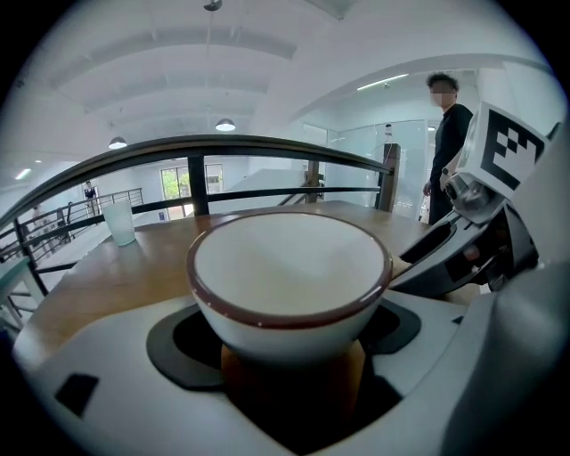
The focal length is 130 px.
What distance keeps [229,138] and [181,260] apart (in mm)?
459

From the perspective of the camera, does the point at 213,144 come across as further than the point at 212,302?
Yes

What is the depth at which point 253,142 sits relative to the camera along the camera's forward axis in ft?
1.56

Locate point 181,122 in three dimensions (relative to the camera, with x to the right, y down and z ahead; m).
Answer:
(-3.285, -3.190, 2.906)

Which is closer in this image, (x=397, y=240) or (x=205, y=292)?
(x=205, y=292)

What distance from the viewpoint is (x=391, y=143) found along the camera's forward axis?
1072 mm

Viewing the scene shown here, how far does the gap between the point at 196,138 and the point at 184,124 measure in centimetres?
487.7

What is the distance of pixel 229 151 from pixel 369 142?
3837mm

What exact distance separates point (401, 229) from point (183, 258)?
535 millimetres

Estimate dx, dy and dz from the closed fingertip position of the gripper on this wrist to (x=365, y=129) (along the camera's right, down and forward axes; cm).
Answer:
(205.3, -256.9, 269.5)

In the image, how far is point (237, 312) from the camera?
0.06 metres

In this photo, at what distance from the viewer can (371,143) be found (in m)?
2.81

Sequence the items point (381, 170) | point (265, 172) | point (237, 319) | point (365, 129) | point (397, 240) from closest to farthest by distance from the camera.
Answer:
1. point (237, 319)
2. point (397, 240)
3. point (381, 170)
4. point (265, 172)
5. point (365, 129)

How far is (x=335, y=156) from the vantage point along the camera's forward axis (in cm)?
68.6

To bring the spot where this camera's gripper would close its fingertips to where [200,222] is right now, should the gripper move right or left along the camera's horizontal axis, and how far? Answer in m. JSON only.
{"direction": "left", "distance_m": 0.262}

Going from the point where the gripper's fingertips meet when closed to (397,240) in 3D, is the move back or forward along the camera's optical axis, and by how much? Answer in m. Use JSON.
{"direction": "forward", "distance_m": 0.160}

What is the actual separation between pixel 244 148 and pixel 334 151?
1.611 feet

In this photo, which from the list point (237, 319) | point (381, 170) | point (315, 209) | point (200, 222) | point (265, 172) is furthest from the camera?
point (265, 172)

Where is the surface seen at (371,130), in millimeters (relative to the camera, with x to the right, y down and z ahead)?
(2158, -2417, 2677)

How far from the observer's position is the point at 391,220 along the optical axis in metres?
0.41

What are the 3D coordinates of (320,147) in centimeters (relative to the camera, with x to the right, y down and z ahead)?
(17.1, -40.4, 63.3)

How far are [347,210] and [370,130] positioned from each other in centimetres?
375.2

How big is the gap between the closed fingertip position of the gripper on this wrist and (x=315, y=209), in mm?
423

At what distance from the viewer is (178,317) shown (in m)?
0.07

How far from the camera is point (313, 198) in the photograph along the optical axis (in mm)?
2548

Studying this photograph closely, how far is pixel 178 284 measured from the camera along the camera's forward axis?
5.40 inches

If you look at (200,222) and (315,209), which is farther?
(315,209)
